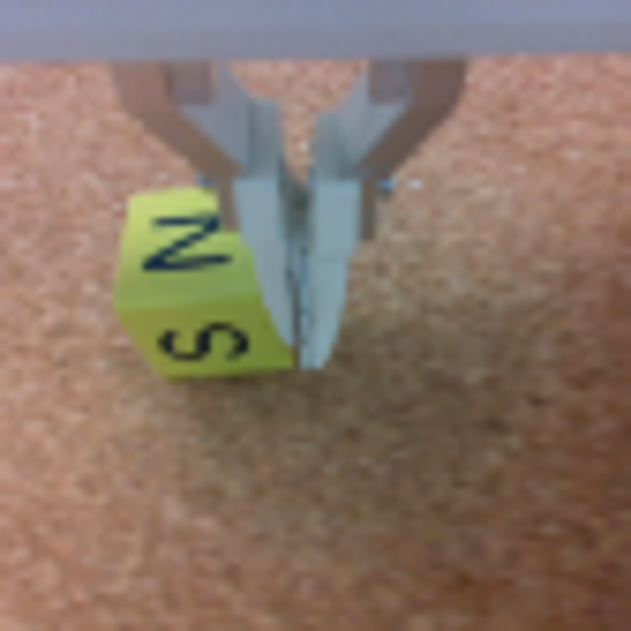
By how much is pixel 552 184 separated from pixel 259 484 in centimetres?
11.3

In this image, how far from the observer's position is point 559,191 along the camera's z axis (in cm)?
21.5

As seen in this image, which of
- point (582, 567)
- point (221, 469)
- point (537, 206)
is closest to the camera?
point (582, 567)

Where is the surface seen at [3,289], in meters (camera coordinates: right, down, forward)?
(-0.092, -0.008, 0.229)

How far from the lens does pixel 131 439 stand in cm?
19.4

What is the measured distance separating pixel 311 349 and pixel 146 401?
0.065m

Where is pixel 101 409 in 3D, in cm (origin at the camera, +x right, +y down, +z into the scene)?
(-5.6, 2.4, 20.1)

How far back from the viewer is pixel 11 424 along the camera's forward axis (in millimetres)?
203

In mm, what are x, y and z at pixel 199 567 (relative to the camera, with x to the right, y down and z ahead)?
(-27, 55, 174)

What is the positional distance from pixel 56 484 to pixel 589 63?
191 millimetres

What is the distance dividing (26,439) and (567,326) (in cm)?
13.6

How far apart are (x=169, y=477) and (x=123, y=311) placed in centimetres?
4.7

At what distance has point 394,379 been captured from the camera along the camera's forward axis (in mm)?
191

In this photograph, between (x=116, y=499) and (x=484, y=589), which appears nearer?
(x=484, y=589)

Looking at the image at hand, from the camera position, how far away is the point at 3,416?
0.204 metres

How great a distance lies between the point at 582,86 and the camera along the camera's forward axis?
0.235 m

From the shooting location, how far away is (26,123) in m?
0.268

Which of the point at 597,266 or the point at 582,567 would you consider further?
the point at 597,266

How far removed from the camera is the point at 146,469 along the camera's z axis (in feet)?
0.620

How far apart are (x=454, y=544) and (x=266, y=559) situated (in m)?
0.041

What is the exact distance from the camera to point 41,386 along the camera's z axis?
20.8 cm

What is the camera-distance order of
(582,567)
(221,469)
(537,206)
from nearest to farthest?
(582,567) < (221,469) < (537,206)

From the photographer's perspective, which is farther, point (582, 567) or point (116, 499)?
point (116, 499)
